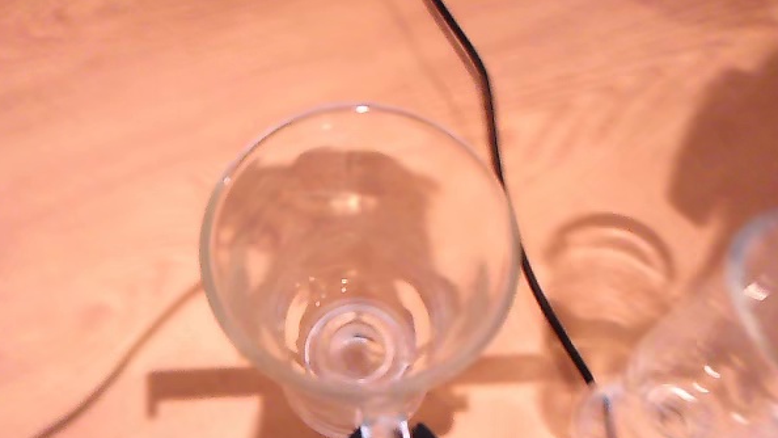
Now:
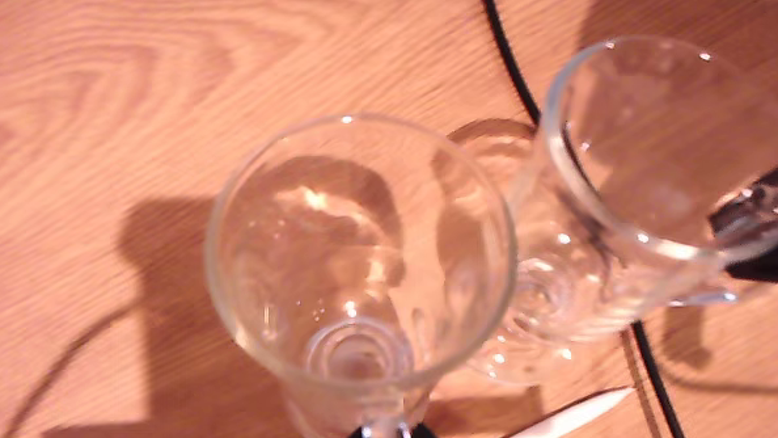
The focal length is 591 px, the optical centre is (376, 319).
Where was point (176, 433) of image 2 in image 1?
out of view
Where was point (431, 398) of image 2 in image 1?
out of view
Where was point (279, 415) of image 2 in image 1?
out of view
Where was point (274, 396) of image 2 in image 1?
out of view
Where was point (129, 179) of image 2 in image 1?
[196, 350]
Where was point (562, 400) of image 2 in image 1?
out of view
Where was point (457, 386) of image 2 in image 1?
out of view
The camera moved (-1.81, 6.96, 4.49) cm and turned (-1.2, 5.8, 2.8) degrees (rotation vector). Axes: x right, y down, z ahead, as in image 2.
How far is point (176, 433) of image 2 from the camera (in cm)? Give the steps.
Same point in image 1: out of view, so can't triangulate
Depth: about 22.1 cm
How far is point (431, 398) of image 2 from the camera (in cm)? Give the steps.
Same point in image 1: out of view, so can't triangulate
Depth: about 23.7 cm
